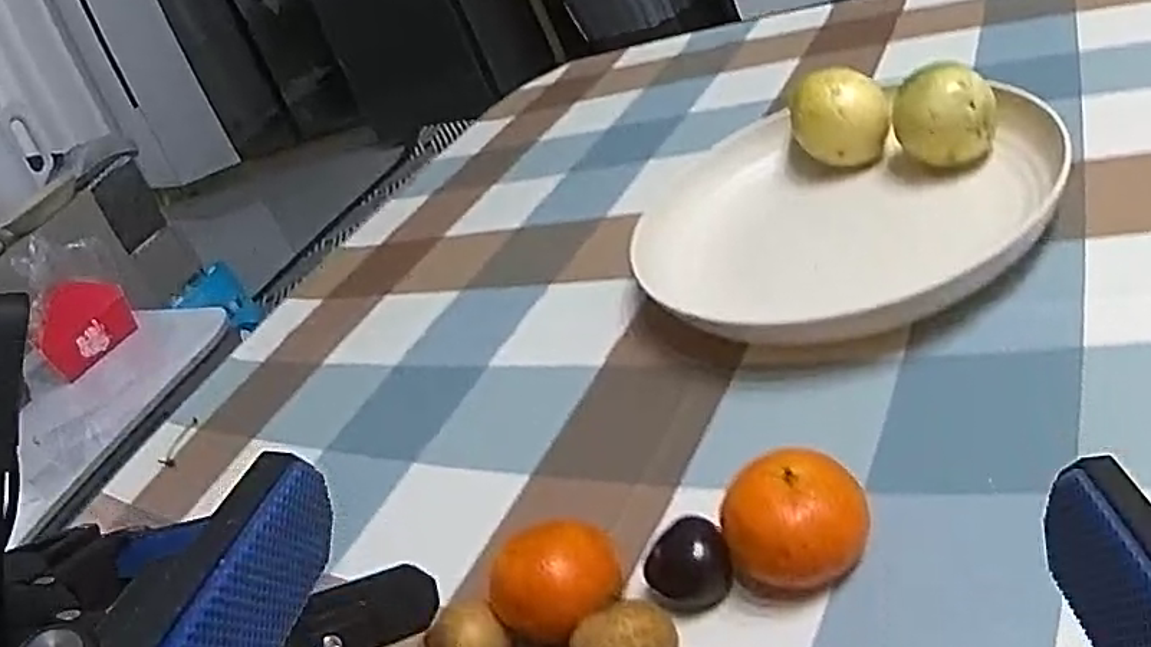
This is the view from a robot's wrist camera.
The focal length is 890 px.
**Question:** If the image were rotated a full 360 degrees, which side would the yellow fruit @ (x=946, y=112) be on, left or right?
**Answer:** right

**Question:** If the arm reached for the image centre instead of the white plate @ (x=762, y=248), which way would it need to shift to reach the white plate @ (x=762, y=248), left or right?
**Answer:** right

